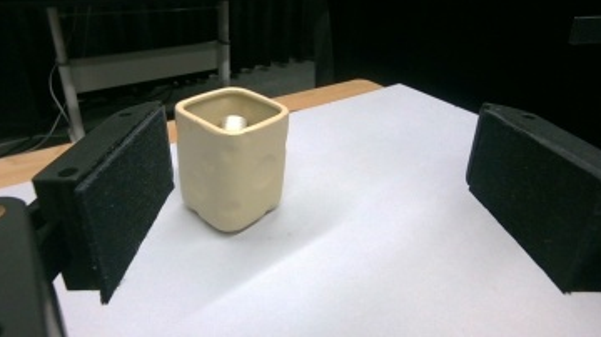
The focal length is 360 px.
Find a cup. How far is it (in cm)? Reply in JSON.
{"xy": [252, 155], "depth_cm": 29.8}
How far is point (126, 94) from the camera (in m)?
2.110
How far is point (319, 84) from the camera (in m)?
1.751
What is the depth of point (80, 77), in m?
1.566
